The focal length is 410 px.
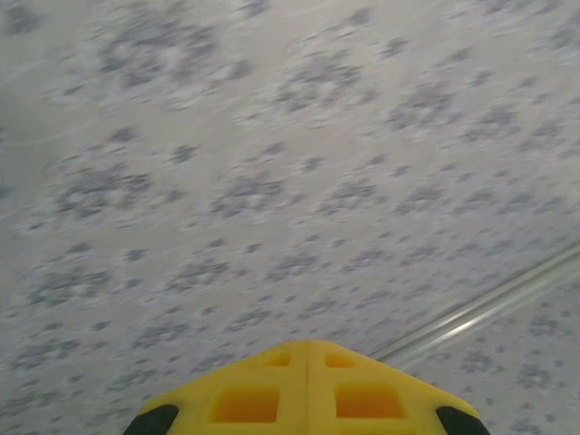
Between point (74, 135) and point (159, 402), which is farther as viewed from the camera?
point (74, 135)

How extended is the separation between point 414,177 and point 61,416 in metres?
0.406

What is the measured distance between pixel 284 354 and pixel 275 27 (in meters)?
0.157

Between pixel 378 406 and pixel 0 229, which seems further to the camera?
pixel 0 229

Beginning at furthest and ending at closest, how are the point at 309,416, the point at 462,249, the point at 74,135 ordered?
the point at 462,249 → the point at 74,135 → the point at 309,416

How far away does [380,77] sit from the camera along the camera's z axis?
0.238 m

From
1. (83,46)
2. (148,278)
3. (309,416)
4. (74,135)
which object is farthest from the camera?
(148,278)

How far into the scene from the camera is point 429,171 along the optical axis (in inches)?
13.38

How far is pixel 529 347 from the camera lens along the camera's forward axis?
68.2 cm

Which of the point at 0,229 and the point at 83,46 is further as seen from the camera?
the point at 0,229

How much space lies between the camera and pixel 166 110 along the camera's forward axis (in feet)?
0.657

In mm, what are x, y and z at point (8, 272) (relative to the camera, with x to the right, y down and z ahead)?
(-162, 32, 240)

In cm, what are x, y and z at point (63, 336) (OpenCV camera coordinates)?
(-16.8, 8.8, 30.9)

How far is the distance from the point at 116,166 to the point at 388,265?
32.0 cm

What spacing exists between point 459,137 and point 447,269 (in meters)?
0.272

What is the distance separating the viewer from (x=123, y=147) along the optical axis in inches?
8.13

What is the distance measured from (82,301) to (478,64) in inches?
12.21

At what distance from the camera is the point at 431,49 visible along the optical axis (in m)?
0.237

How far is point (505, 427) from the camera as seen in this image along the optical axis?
637 millimetres

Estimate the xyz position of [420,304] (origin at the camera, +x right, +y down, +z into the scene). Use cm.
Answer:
(19.5, 12.9, 61.1)

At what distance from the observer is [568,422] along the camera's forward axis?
0.619 m

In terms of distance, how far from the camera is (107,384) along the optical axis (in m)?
0.398

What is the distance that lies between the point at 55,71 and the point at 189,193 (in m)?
0.100
